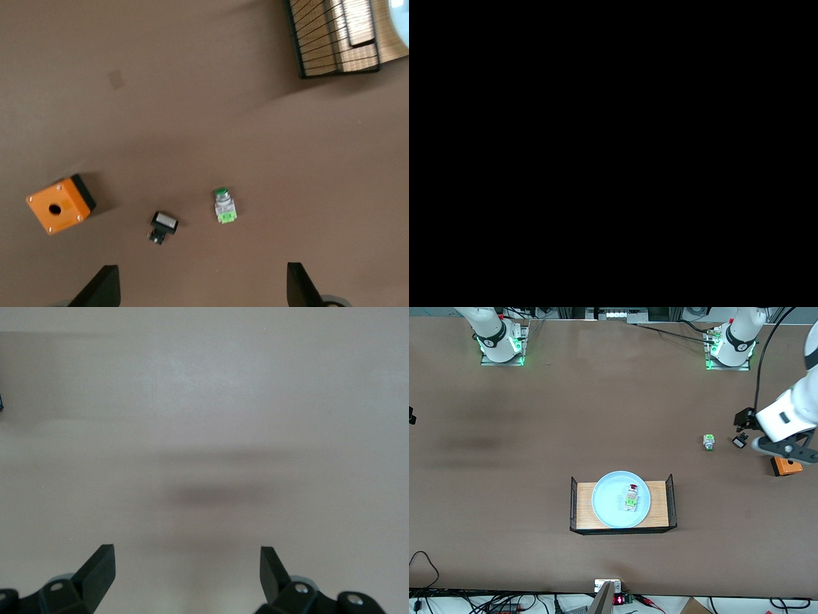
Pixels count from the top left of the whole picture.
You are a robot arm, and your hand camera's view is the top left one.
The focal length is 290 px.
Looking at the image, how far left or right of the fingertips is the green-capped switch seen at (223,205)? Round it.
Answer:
Right by 0.01 metres.
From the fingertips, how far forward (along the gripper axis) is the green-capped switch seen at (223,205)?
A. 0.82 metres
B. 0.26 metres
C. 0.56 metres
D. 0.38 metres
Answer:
D. 0.38 metres
